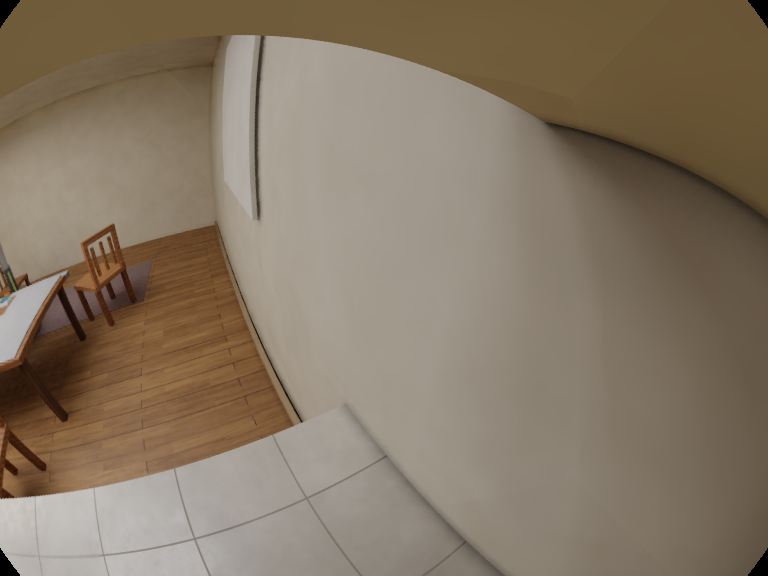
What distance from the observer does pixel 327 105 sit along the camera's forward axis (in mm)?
442

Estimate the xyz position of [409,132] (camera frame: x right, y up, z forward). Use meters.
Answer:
(0.031, 0.191, 0.307)

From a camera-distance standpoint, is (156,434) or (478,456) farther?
(156,434)

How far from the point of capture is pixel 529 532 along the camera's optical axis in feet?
0.905

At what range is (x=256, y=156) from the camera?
3.159 feet

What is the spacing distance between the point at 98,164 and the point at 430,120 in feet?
18.196

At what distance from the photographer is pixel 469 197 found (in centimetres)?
26.8

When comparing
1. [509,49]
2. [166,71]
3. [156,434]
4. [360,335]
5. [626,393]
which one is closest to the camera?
[509,49]

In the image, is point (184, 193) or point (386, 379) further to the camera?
point (184, 193)

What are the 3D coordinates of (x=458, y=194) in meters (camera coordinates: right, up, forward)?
(0.079, 0.099, 0.278)

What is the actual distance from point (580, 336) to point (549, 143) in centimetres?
16.8

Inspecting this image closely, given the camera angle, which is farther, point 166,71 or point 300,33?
point 166,71

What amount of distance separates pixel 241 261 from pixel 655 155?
2348 millimetres

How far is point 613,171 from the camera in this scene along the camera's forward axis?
0.480ft

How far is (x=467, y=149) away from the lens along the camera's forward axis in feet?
0.824

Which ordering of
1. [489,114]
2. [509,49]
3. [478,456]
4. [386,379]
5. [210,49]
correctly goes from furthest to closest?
[210,49] > [386,379] > [478,456] > [489,114] > [509,49]

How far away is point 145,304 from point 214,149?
2269 mm

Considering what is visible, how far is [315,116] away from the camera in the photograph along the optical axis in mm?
489

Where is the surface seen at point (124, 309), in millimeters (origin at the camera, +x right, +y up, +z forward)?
(-2932, -243, 2188)

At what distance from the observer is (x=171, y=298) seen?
8.174 feet

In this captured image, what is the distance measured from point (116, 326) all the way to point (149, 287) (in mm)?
774

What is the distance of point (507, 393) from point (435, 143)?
0.970ft

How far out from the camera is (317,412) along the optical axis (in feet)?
3.676
